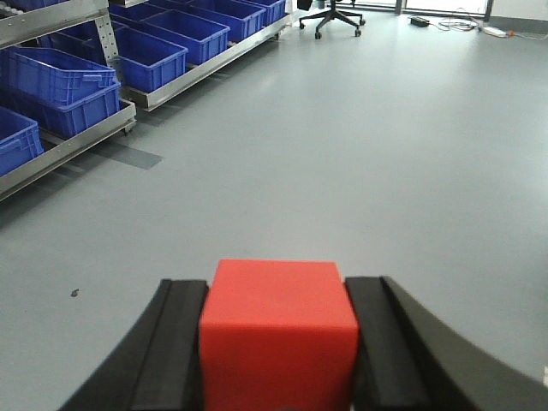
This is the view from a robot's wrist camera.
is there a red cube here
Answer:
Yes
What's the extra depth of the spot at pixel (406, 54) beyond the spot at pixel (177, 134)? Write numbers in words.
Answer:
Eighty-four centimetres
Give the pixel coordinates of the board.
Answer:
Not found
